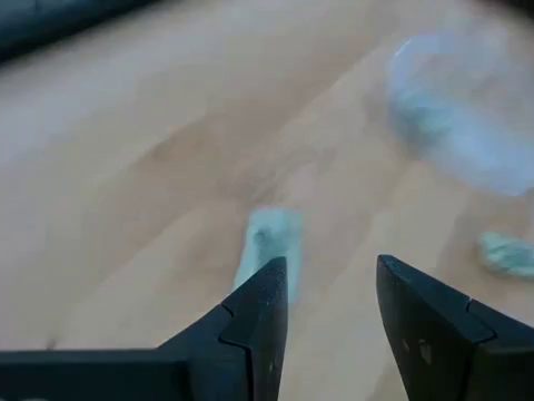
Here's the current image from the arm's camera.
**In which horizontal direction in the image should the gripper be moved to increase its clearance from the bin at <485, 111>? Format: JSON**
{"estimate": "left"}

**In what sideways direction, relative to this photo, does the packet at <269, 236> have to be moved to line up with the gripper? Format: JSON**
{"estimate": "right"}

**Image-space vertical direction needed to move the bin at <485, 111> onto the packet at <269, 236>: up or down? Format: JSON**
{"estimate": "down"}

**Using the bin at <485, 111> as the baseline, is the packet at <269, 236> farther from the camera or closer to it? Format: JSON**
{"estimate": "closer"}

